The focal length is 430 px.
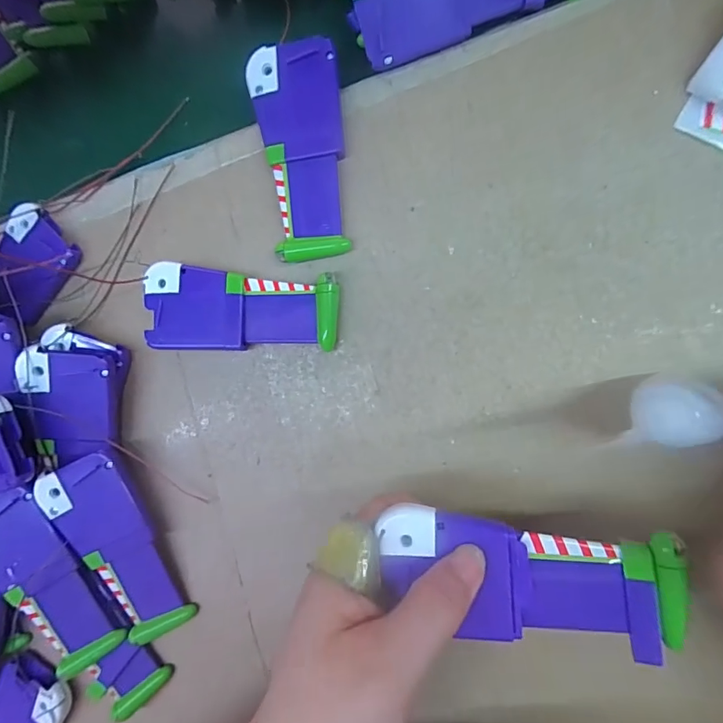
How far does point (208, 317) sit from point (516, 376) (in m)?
0.181

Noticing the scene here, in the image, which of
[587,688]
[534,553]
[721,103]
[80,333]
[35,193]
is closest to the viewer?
[534,553]

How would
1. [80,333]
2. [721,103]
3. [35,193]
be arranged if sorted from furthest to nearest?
[35,193] > [80,333] > [721,103]

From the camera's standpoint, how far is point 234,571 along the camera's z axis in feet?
0.878

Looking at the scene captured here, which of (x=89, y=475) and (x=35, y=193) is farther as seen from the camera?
(x=35, y=193)

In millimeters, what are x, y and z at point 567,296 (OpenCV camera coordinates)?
(108, -34, 227)

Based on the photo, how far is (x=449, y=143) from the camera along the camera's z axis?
0.239 metres

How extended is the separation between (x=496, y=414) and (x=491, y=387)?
0.047ft

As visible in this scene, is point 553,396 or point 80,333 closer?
point 553,396

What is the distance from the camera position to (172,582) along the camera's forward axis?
0.883 ft

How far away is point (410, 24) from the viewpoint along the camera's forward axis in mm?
234

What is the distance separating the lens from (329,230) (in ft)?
0.813

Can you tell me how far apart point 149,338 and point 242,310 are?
6.2cm

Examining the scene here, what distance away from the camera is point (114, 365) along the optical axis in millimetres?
268

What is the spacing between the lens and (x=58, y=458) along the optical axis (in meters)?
0.270

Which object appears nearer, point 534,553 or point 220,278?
point 534,553

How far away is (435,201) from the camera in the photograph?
24.1 cm

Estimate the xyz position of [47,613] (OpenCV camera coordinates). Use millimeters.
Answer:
(-194, 156, 267)

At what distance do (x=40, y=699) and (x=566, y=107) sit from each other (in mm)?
475

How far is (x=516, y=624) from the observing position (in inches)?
6.94

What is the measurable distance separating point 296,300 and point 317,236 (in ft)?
0.127

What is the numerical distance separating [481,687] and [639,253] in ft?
0.845

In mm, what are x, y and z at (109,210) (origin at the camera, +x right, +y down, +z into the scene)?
(-168, -100, 288)
